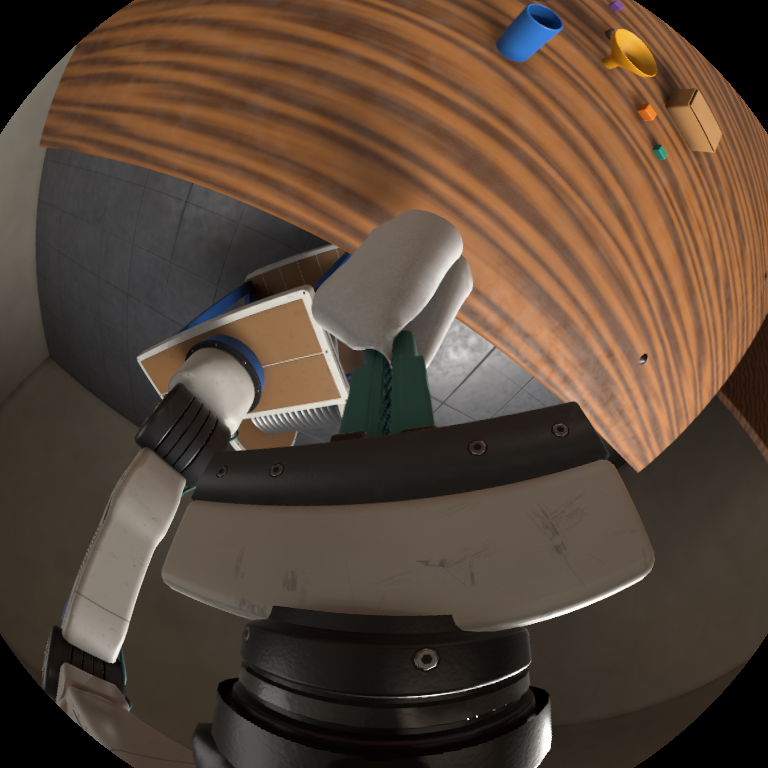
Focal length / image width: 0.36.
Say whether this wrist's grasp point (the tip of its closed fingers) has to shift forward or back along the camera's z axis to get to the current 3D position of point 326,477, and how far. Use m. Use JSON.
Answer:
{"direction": "back", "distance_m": 0.090}

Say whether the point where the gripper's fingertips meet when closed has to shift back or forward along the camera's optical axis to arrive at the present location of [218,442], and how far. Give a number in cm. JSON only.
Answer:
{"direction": "forward", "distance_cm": 20.9}

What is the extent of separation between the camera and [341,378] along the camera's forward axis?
524mm

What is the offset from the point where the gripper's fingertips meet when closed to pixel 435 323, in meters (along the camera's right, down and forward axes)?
(0.032, -0.024, 0.041)

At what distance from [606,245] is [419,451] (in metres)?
0.592

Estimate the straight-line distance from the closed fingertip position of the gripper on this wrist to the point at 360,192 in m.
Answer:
0.348

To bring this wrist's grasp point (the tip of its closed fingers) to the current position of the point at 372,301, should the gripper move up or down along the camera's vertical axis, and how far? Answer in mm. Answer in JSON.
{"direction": "up", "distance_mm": 24}

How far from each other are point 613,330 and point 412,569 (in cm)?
69.0

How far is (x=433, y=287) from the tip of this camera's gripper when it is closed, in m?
0.058

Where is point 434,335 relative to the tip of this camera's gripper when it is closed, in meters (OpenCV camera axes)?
(0.029, -0.013, 0.032)

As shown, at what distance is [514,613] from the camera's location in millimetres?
29

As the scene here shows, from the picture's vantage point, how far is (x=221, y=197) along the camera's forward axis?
3.063 ft

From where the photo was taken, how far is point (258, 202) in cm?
35.9

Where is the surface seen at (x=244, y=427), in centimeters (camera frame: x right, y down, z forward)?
(-46.5, 14.5, 83.4)

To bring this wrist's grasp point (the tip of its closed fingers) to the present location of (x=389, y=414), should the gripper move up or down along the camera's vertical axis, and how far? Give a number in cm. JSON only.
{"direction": "down", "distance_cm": 3.2}

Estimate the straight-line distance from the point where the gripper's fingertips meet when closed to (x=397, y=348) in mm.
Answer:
22

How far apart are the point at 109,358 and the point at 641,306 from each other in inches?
120.42

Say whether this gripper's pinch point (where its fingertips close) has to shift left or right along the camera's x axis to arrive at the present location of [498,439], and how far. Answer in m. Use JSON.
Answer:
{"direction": "right", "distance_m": 0.021}

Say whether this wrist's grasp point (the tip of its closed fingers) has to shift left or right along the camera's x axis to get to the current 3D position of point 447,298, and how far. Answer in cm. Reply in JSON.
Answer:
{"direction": "right", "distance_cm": 4.9}

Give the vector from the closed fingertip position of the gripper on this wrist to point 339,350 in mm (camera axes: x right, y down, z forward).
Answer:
(-118, -65, 539)
